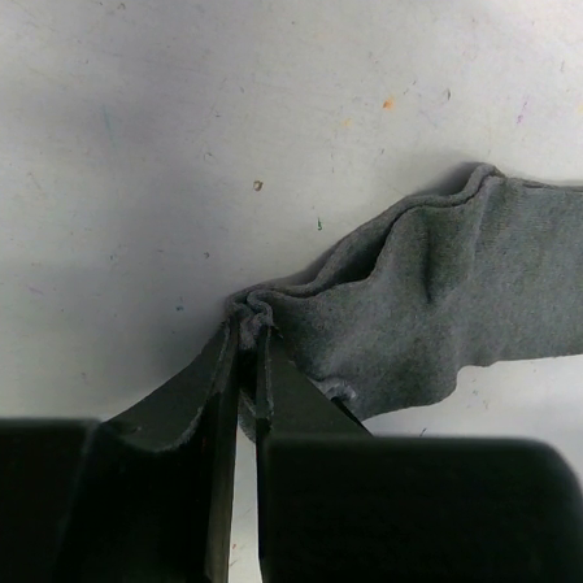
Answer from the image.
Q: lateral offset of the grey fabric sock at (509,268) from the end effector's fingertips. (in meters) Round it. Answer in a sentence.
The side offset from the fingertips to the grey fabric sock at (509,268) works out to 0.10 meters right.
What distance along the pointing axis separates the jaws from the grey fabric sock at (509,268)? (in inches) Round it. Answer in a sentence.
The along-axis distance from the fingertips to the grey fabric sock at (509,268) works out to 2 inches.
